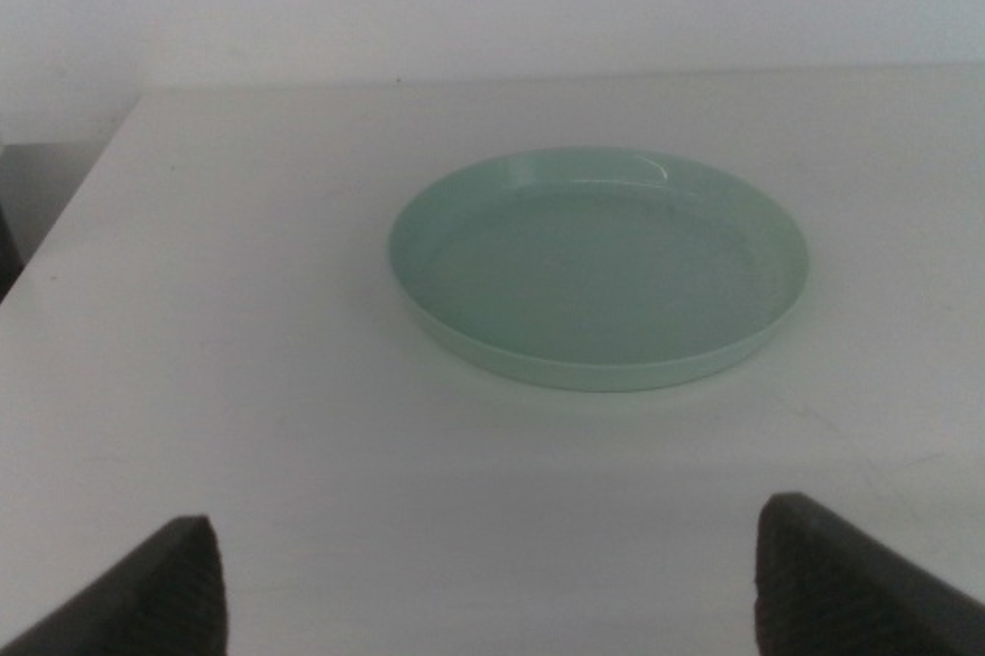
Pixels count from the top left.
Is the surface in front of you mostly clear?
Yes, most of the surface is bare.
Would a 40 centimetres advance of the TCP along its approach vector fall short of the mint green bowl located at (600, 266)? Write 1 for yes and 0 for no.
0
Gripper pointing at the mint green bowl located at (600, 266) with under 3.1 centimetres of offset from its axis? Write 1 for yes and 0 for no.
0
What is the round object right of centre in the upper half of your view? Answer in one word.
Plate
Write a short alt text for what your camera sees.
An empty pale green round dish with a raised rim sits on a white tabletop, with two dark gripper fingers in the lower corners.
